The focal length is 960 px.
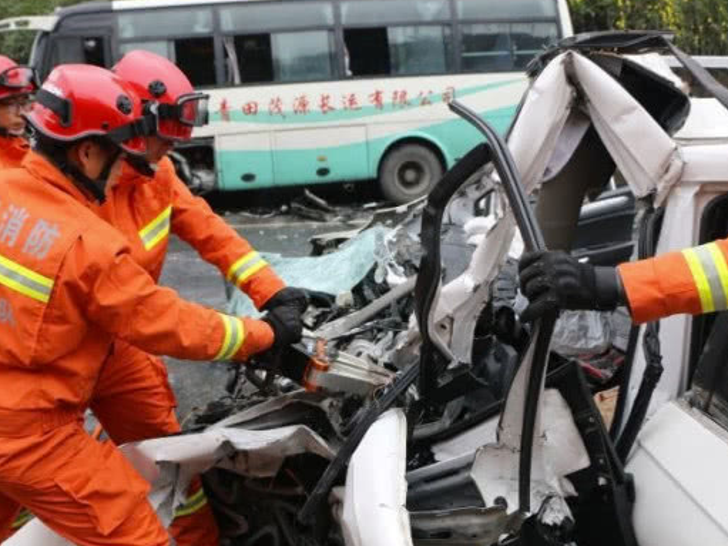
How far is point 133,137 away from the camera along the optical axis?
279cm

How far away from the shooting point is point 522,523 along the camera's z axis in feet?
7.79

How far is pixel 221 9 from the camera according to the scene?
11.5 metres

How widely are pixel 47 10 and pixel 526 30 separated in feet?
20.9

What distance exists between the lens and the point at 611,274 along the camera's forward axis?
83.0 inches

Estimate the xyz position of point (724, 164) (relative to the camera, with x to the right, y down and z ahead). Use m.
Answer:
(0.86, -0.26, 2.34)

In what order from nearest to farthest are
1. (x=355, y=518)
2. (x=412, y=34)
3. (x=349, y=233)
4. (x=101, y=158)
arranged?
(x=355, y=518), (x=101, y=158), (x=349, y=233), (x=412, y=34)

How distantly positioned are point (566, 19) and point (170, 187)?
31.9 feet

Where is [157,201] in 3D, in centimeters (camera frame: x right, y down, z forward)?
(-71, -24, 328)

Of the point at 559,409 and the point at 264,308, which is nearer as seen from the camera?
the point at 559,409

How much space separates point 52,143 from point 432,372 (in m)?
1.26

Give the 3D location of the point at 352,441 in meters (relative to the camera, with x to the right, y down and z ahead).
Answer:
(-0.03, 0.46, 2.64)

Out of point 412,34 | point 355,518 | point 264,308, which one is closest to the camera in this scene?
point 355,518

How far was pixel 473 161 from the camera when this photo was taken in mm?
2327

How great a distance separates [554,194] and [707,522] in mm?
1164

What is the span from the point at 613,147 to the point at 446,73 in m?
9.84

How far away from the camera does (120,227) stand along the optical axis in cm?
315

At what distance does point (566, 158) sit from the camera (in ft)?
8.46

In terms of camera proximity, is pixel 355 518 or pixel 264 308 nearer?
pixel 355 518

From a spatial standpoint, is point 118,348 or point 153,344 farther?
point 118,348

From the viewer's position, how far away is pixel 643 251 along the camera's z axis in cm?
251

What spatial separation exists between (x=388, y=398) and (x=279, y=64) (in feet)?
31.5

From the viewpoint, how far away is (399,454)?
7.91 ft
